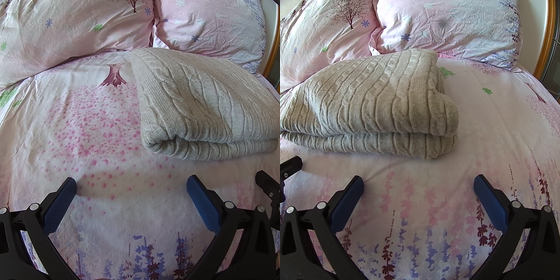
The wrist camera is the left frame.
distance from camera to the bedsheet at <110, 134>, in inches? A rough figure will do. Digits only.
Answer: 5
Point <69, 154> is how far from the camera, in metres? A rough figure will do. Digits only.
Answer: 0.12
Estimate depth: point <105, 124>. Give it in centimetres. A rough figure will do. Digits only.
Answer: 15
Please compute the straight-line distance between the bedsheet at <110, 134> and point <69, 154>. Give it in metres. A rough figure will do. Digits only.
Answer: 0.05
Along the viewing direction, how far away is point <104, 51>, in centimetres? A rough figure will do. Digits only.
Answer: 27
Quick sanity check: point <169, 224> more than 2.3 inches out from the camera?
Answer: Yep
